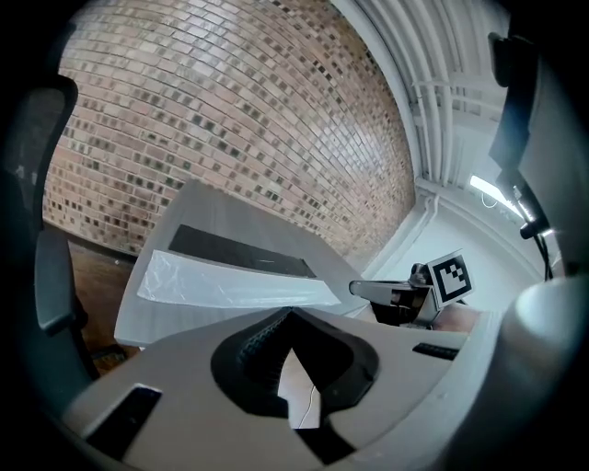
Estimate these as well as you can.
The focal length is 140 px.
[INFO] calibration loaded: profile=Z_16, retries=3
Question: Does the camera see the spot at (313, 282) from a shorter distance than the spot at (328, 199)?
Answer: Yes

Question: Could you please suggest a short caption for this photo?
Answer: Fisheye view of a desk by a brick wall

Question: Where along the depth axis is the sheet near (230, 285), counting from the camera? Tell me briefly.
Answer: Somewhere near 23.8 cm.

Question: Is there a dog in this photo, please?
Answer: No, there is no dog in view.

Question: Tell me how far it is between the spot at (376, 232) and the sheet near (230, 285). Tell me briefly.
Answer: Straight line: 194.8 cm.

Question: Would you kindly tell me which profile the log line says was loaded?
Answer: Z_16

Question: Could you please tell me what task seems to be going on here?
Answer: Possibly handling flat strips on a desk

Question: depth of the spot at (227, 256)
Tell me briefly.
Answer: The camera is 30.3 cm from the spot at (227, 256).

